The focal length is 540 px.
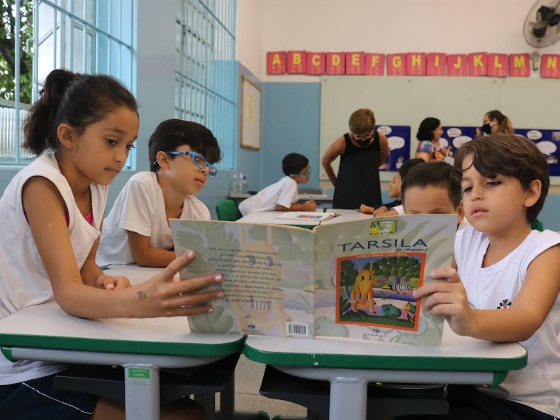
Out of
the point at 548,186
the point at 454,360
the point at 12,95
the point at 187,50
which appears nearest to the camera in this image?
the point at 454,360

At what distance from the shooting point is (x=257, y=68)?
6250 millimetres

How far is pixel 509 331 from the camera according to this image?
0.96 m

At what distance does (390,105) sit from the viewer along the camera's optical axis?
6.21 m

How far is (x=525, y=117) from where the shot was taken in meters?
6.11

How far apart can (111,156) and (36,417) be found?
591mm

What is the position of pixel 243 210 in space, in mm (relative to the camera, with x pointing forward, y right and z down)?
(4366, -298, 7)

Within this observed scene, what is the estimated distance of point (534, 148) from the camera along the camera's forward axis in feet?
4.04

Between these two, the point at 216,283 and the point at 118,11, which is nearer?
the point at 216,283

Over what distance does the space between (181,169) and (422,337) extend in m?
1.20

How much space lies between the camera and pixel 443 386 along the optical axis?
102 cm

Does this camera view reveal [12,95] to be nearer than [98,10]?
Yes

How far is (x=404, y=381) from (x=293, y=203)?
3406 millimetres

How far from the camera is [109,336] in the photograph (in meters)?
0.97

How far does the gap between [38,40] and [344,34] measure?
4.74 metres

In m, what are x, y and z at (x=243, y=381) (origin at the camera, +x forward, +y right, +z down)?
(2.46, -0.17, 0.79)

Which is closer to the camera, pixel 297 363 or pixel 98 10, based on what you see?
pixel 297 363

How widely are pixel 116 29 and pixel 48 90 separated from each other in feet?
5.50

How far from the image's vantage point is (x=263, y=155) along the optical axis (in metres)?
6.50

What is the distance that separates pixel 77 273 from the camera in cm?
112

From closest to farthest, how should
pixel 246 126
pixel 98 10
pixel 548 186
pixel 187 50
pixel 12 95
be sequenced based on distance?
pixel 548 186
pixel 12 95
pixel 98 10
pixel 187 50
pixel 246 126

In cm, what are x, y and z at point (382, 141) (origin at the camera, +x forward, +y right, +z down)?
(427, 81, -54)

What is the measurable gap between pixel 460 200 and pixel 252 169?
426 centimetres
